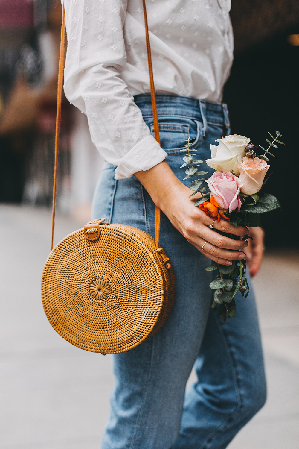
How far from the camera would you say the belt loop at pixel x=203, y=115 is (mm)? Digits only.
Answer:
1018
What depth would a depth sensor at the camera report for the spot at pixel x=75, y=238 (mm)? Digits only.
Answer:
985
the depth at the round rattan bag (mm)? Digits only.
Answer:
967
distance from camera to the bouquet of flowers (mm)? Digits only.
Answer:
856
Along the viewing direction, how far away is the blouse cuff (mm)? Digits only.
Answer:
939
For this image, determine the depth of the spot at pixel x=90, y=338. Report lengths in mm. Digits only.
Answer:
977
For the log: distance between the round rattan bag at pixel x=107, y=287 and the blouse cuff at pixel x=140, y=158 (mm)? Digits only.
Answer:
207
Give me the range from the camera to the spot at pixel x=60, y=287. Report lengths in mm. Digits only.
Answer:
989
